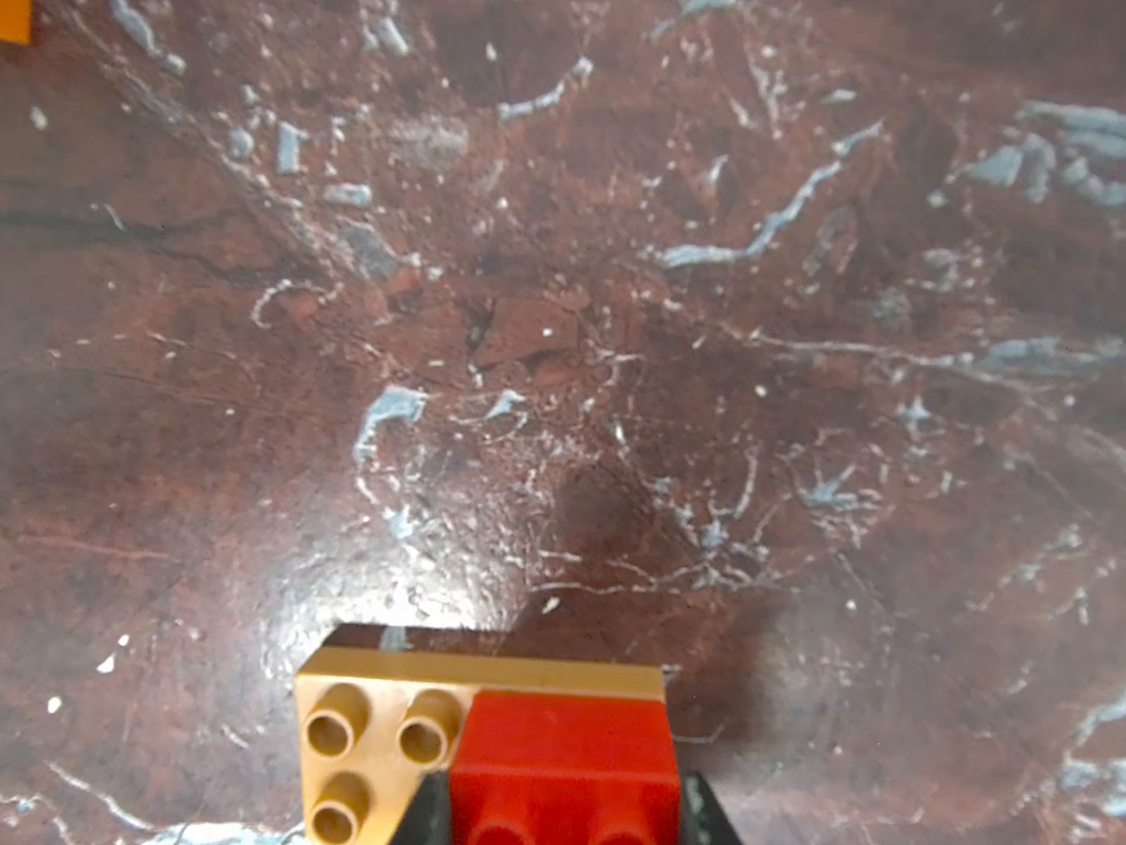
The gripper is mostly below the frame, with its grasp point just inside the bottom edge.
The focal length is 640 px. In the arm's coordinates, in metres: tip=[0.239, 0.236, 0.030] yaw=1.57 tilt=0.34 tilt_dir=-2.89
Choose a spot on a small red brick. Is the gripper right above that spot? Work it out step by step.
Small red brick: at (565, 827)
Spot straight below the gripper: (563, 803)
Error right in the picture ≈ 0.001 m
Error up in the picture ≈ 0.004 m
Picture right, in the arm's axes = (cos(yaw), sin(yaw)) = (cos(1.57), sin(1.57)) = (0.001, 1.000)
Picture up, in the arm's axes = (-sin(yaw), cos(yaw)) = (-1.000, 0.001)
Move = error right * picture right + error up * picture up = 0.001 * (0.001, 1.000) + 0.004 * (-1.000, 0.001) = (-0.004, 0.001) m
New position = tip + move = (0.239, 0.236) + (-0.004, 0.001) = (0.235, 0.237) m
Length of the move = sqrt((-0.004)^2 + 0.001^2) = 0.004 m
Lined up (within 0.02 m)? 0.004 < 0.02, so yes
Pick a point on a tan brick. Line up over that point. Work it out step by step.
Tan brick: at (355, 746)
Spot straight below the gripper: (563, 803)
Error right in the picture ≈ -0.038 m
Error up in the picture ≈ -0.001 m
Picture right, in the arm's axes = (cos(yaw), sin(yaw)) = (cos(1.57), sin(1.57)) = (0.001, 1.000)
Picture up, in the arm's axes = (-sin(yaw), cos(yaw)) = (-1.000, 0.001)
Move = error right * picture right + error up * picture up = -0.038 * (0.001, 1.000) + (-0.001) * (-1.000, 0.001) = (0.001, -0.038) m
New position = tip + move = (0.239, 0.236) + (0.001, -0.038) = (0.240, 0.198) m
Length of the move = sqrt(0.001^2 + (-0.038)^2) = 0.038 m
Lined up before moving (within 0.02 m)? 0.038 >= 0.02, so no
